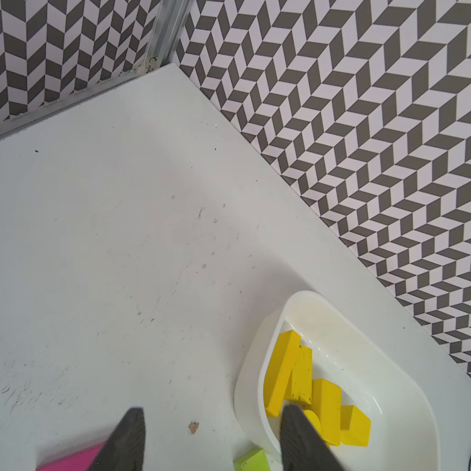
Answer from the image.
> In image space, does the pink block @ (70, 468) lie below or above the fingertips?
below
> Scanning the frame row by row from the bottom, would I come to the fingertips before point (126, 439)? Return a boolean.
false
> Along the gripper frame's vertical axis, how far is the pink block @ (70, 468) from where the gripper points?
down by 15.8 cm
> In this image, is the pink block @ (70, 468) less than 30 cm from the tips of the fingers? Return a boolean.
true
